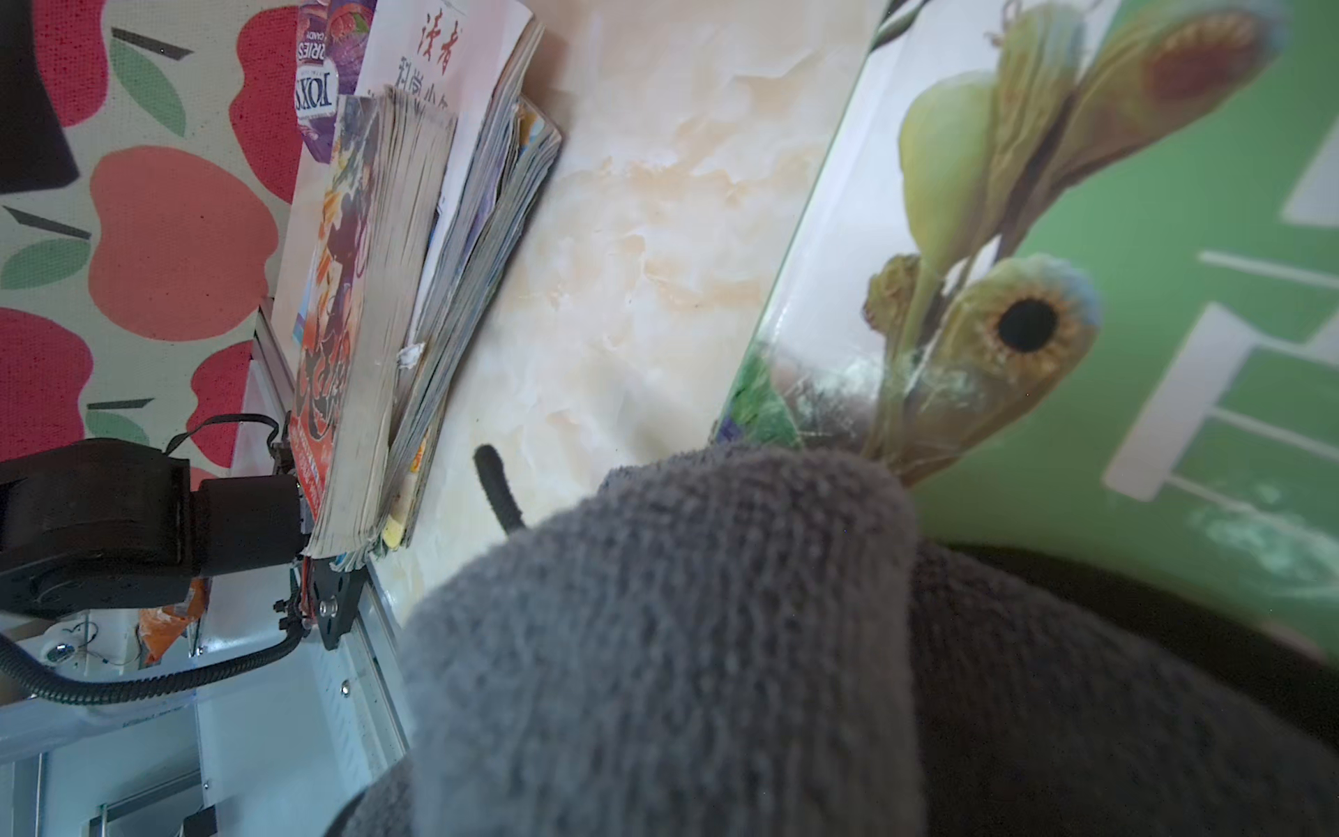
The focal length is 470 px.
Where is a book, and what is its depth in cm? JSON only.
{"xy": [392, 134], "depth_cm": 19.1}
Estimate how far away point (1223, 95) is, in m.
0.062
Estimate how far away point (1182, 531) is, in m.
0.062
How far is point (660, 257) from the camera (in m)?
0.159
